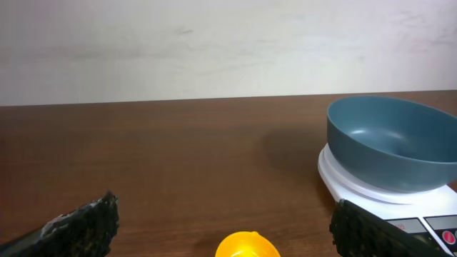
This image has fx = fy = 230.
Which way should the camera turn, right or left, for the bowl located at (393, 135) to leave the frame before whatever is at the centre of the current view does? -> Left.
Which way should a virtual pan shift the view, left or right, so that the scale located at (421, 213) drifts toward the centre? -> Right.
